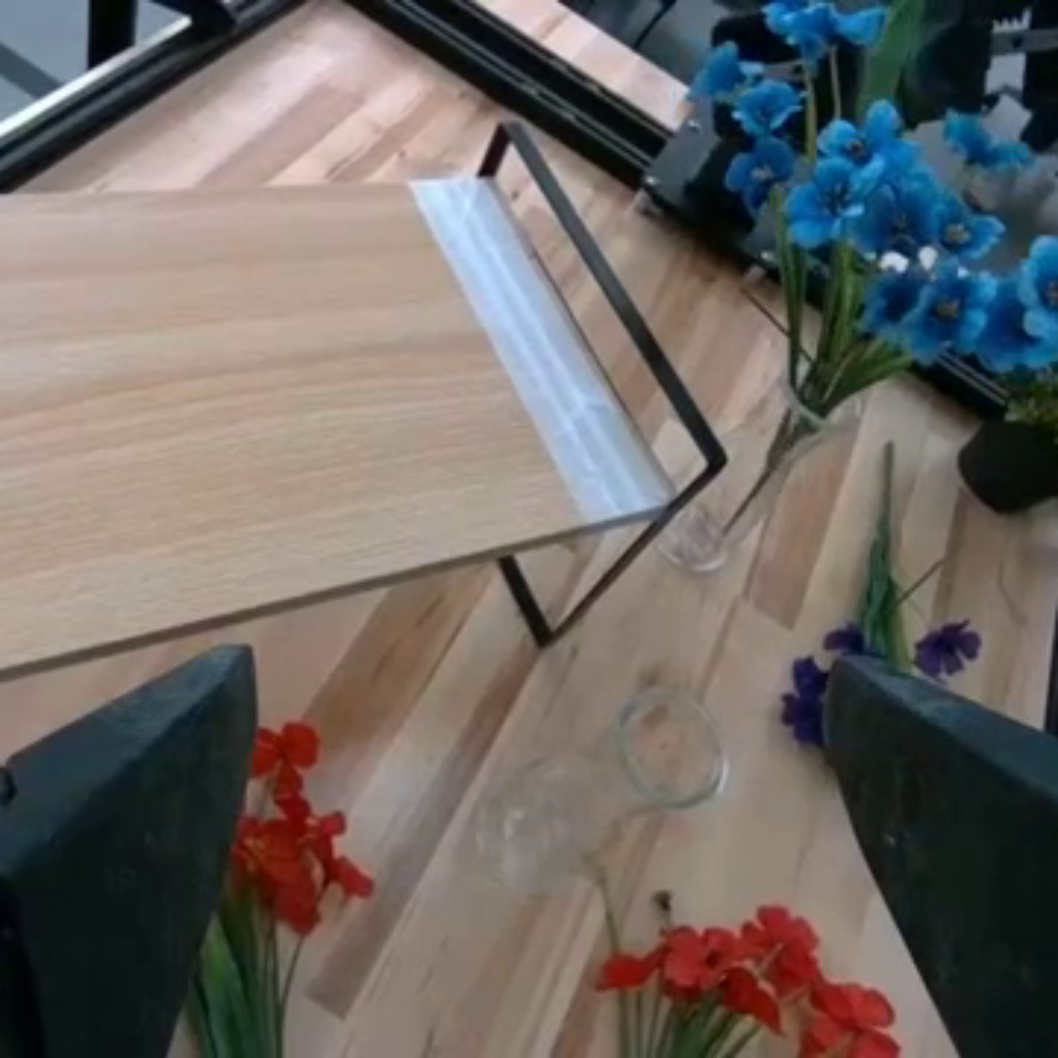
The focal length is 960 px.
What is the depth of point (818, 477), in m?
0.664
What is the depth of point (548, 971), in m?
0.432
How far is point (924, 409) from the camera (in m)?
0.747
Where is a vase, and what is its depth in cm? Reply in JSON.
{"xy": [1009, 454], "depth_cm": 69.1}
